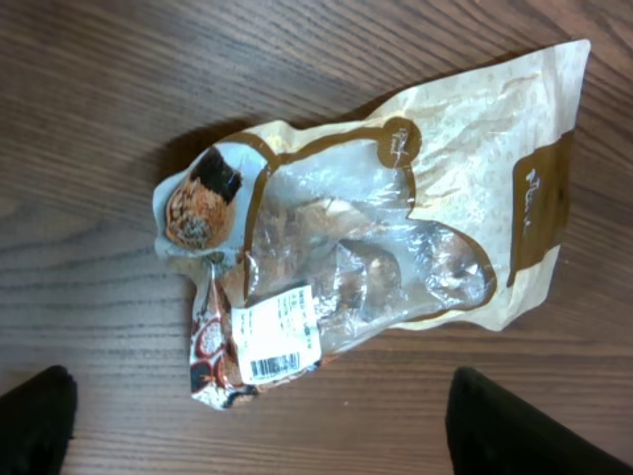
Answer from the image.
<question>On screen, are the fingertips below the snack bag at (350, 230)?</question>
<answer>Yes.</answer>
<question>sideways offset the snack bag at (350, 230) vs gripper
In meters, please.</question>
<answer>Probably 0.043 meters right.</answer>
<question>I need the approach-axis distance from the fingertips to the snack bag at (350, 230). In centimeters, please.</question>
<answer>10.7 centimeters forward.</answer>
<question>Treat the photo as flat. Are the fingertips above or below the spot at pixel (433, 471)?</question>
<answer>In the photo, the fingertips are above the spot at pixel (433, 471).</answer>
